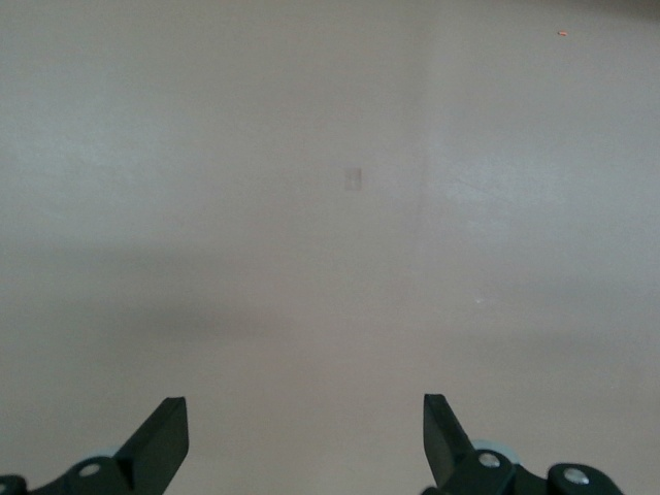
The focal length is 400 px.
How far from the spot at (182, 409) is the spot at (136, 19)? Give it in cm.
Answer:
54.1
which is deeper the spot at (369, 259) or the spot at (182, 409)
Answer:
spot at (369, 259)
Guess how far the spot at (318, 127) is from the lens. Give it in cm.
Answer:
53.0
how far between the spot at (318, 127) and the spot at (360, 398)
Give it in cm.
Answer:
38.3
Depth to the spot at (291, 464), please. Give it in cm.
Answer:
57.9
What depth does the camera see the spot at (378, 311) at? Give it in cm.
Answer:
56.0
